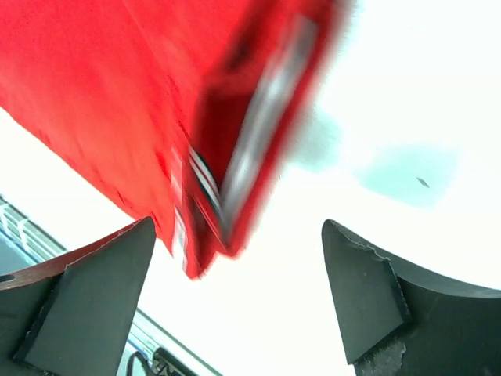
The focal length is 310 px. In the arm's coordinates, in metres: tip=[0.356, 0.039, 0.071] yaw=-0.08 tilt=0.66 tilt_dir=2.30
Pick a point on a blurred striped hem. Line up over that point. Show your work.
Blurred striped hem: at (236, 180)
Where the gripper would land: (287, 183)
Offset right in the image ≈ -0.025 m
Offset up in the image ≈ 0.004 m
Image right, in the arm's axes = (cos(yaw), sin(yaw)) = (cos(-0.08), sin(-0.08)) = (0.997, -0.080)
Image up, in the arm's axes = (-sin(yaw), cos(yaw)) = (0.080, 0.997)
Move = offset right × image right + offset up × image up = -0.025 × (0.997, -0.080) + 0.004 × (0.080, 0.997) = (-0.025, 0.006) m
Target = tip + move = (0.356, 0.039) + (-0.025, 0.006) = (0.331, 0.045) m
Length of the move = √((-0.025)² + 0.006²) = 0.026 m
Lined up before the move (within 0.02 m)? 0.026 ≥ 0.02, so no
